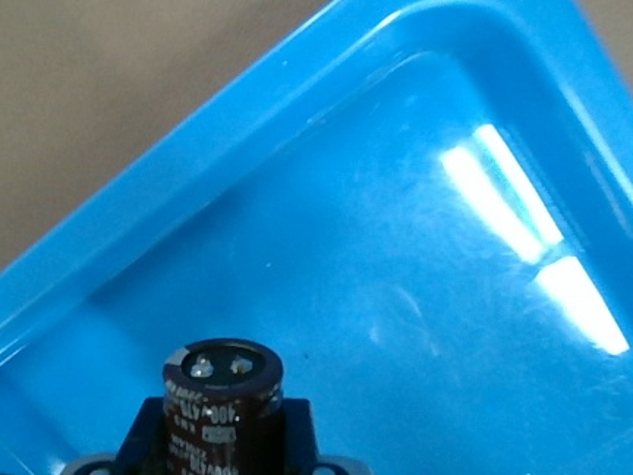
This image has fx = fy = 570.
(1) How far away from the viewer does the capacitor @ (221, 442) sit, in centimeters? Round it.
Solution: 13
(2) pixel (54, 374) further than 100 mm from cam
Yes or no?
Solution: Yes.
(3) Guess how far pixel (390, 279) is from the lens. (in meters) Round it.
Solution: 0.19
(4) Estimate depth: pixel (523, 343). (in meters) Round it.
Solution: 0.20
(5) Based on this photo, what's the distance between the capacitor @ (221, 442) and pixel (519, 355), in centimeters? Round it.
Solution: 11
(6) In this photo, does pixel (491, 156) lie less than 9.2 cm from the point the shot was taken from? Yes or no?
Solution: No.
